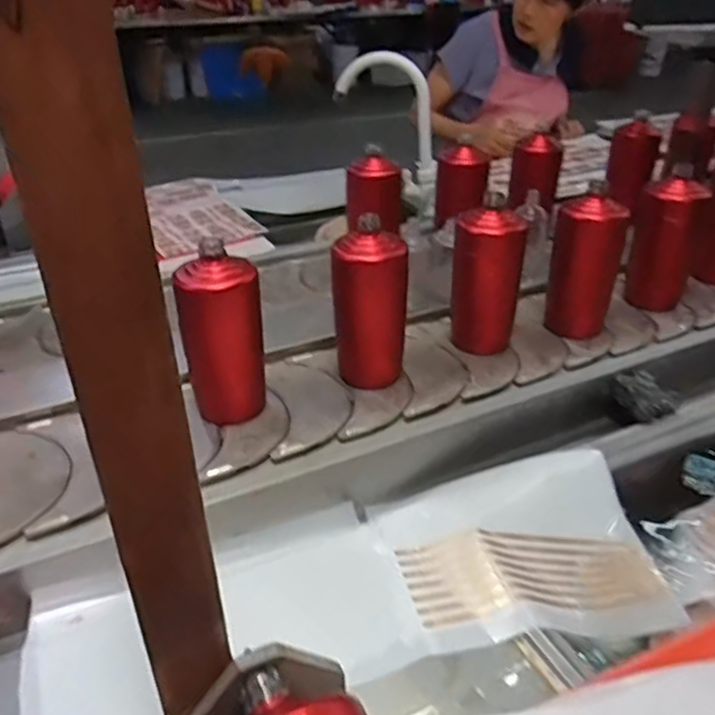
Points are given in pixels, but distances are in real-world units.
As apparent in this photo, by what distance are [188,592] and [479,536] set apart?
0.327 metres

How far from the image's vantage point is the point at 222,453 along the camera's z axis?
2.156 feet

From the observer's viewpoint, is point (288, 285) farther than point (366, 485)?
Yes

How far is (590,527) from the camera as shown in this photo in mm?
630

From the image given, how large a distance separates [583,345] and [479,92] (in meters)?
1.095

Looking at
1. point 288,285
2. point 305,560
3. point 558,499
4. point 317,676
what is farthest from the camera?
point 288,285

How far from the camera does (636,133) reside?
1158 mm

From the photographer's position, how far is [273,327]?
2.771 feet

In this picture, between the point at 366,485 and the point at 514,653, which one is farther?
the point at 366,485

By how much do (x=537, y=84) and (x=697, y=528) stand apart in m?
1.316

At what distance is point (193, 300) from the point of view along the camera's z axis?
0.626m

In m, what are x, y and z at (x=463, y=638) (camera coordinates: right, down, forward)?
(0.081, 0.214, 0.492)

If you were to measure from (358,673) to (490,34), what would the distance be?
4.976ft

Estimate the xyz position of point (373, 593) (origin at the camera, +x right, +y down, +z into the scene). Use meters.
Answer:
(0.013, 0.195, 0.533)

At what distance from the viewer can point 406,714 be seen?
451 mm

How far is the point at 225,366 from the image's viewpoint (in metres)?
0.662

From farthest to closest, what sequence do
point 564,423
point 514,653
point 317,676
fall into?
point 564,423
point 514,653
point 317,676

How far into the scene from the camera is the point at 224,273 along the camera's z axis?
630 mm

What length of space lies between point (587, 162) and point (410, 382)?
1.168 m

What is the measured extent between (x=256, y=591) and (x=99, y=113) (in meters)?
0.417

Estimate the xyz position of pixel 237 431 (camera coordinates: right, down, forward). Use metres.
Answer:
(-0.126, 0.078, 0.680)

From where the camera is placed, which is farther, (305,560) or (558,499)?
(558,499)

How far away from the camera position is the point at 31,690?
0.459 metres
